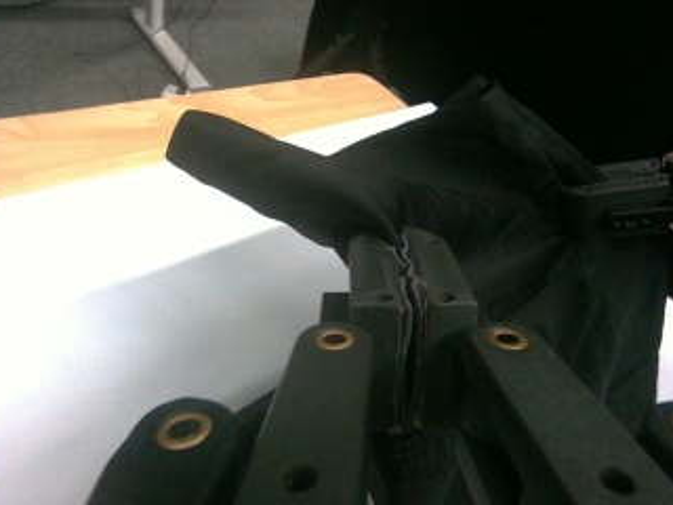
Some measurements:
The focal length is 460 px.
### Quick one: the spot at pixel <335, 335> nearer the lens than the black garment near <453, 198>? Yes or no?
yes

### Of the two, the spot at pixel <213, 390> and the spot at pixel <43, 24>, which is closest to the camera?
spot at pixel <213, 390>

### What's the extra depth of the spot at pixel <198, 83> beyond the spot at pixel <253, 304> (meters)? Digits only.
1.16

### What distance separates the spot at pixel <198, 129> from the black garment near <453, 198> (meters)? Digits only.
0.10

### For this image, is the spot at pixel <198, 129> less than 0.4 meters away from the camera? Yes or no?
yes

### What distance separates the spot at pixel <190, 59> from the camera (meters)? Digits only.
1.54

